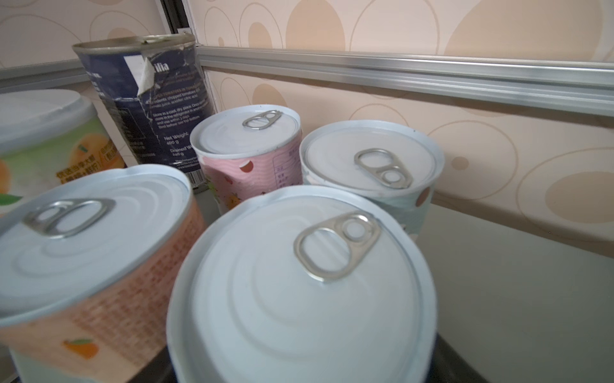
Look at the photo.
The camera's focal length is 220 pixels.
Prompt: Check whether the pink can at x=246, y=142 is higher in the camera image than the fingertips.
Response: Yes.

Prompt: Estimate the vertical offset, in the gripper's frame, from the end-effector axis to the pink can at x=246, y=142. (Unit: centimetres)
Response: It's 5.1 centimetres up in the gripper's frame.

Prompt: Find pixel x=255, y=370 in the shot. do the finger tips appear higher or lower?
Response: The finger tips are higher in the shot.

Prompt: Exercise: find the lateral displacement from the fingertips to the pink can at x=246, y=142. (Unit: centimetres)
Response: Just about 3.7 centimetres left.

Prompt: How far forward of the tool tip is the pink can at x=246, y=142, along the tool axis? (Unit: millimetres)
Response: Around 73 millimetres to go.

